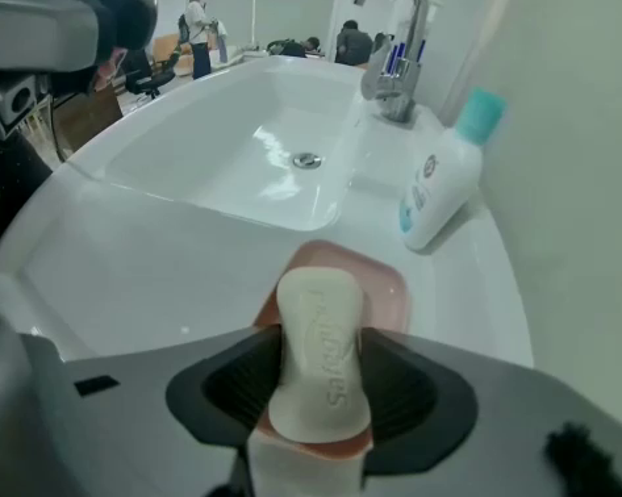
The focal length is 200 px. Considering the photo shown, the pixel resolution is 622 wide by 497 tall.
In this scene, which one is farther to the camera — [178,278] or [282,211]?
[282,211]

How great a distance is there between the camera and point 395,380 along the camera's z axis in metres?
0.076

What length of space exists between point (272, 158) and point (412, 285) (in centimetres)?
41.1

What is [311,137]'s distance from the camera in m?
0.491

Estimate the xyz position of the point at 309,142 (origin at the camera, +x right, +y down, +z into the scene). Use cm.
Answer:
(-0.6, -27.7, 47.7)

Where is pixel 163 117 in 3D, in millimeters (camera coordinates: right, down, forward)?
(-282, -237, 280)

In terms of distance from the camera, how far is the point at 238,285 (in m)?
0.134

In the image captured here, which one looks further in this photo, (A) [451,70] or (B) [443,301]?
(A) [451,70]

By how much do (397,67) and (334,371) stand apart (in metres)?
0.388

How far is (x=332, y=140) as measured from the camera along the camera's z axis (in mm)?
490

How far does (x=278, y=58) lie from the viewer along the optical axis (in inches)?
21.93

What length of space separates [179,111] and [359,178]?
388 millimetres

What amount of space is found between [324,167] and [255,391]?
0.428 m

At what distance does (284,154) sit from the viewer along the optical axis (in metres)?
0.444

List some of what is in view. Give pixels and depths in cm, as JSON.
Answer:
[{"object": "sink", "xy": [163, 246], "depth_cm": 14.1}, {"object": "pink soap dish", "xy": [388, 295], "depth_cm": 13.1}, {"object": "white bottle", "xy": [438, 188], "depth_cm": 11.6}]

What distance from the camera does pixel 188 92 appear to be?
315mm

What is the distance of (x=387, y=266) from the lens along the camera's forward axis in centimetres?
14.2

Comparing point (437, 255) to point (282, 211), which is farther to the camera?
point (282, 211)
